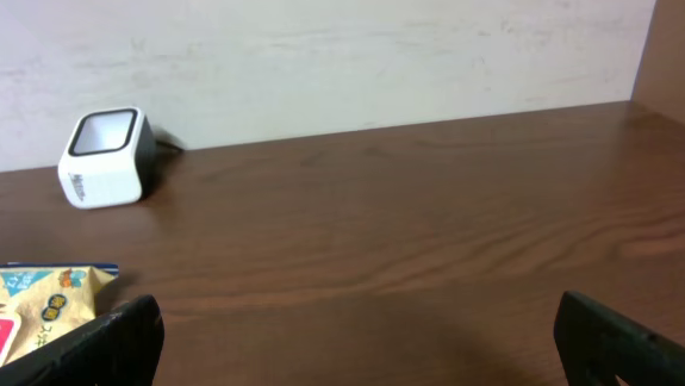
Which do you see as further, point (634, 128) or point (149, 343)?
point (634, 128)

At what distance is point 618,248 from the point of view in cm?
33.5

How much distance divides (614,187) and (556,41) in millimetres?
258

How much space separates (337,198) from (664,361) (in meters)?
0.390

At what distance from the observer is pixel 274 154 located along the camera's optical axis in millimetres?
558

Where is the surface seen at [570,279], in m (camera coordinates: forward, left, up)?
(0.312, -0.188, -0.071)

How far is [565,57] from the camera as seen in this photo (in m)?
0.566

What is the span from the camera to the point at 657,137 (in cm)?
50.4

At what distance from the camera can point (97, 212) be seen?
46.8 cm

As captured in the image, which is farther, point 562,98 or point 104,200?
point 562,98

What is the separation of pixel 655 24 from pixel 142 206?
2.461ft

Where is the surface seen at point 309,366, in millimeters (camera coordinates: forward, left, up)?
(269, 23, -121)

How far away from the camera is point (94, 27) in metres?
0.503

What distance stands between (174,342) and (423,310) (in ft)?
0.632

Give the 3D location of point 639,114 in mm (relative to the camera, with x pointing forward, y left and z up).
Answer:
(566, -450, 118)

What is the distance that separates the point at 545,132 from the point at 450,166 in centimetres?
17.1

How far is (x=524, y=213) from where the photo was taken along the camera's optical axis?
39.0cm

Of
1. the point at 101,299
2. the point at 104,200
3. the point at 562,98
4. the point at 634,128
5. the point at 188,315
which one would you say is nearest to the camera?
the point at 188,315

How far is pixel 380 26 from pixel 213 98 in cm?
25.6

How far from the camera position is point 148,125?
528 mm

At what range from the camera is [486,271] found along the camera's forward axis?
32.9 cm

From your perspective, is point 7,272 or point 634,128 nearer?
point 7,272

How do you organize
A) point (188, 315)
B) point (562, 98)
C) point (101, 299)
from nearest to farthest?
point (188, 315) < point (101, 299) < point (562, 98)
